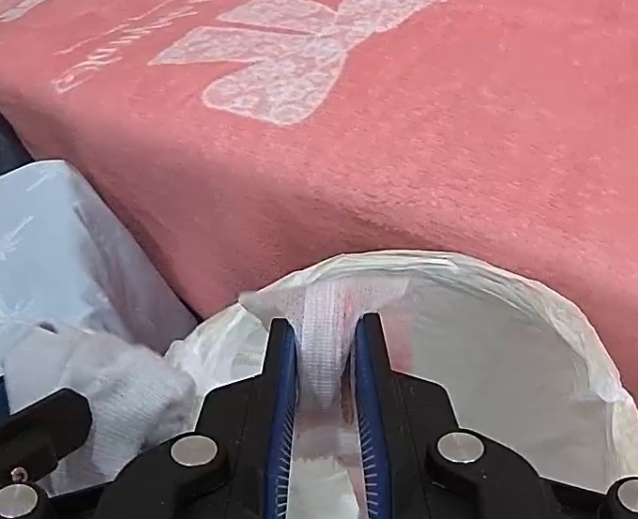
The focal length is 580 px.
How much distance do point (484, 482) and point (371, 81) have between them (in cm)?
40.2

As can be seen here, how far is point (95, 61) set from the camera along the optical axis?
56.1cm

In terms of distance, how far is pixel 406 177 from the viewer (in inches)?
13.95

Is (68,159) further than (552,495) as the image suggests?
Yes

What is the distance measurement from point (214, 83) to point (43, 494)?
0.438 m

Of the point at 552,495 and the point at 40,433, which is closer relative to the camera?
the point at 552,495

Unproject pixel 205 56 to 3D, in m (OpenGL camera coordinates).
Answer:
(-0.107, 0.187, -0.512)

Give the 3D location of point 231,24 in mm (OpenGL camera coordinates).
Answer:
(-92, 241, -563)

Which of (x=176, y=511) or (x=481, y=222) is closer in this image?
(x=176, y=511)

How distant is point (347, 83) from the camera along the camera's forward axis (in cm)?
44.1

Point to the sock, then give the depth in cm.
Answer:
[127, 394], 15.6 cm

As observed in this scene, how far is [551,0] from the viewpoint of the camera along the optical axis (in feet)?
1.597

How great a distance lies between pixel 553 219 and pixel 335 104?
7.48 inches

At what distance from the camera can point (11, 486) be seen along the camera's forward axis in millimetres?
70

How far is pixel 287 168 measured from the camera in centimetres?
39.0

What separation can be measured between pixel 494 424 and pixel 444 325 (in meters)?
0.093

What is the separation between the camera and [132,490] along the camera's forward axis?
7.3 centimetres

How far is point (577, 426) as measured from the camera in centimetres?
28.6
